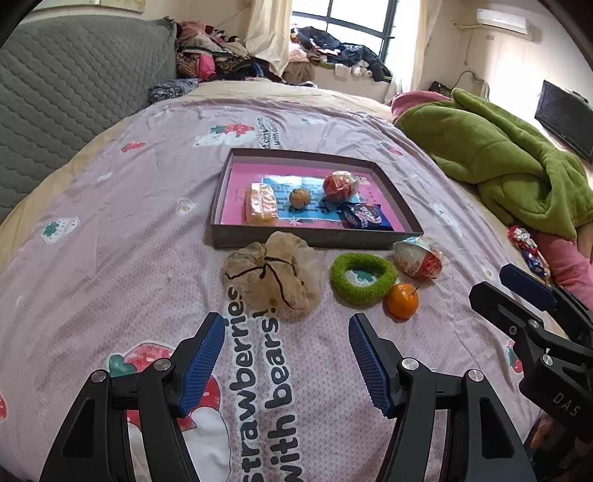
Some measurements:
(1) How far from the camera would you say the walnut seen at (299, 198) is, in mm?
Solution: The camera is 338 mm from the walnut seen at (299, 198).
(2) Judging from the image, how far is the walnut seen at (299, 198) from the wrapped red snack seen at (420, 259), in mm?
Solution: roughly 184 mm
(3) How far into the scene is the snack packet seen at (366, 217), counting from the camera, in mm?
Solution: Looks like 324 mm.
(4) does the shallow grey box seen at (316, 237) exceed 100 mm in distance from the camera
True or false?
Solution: true
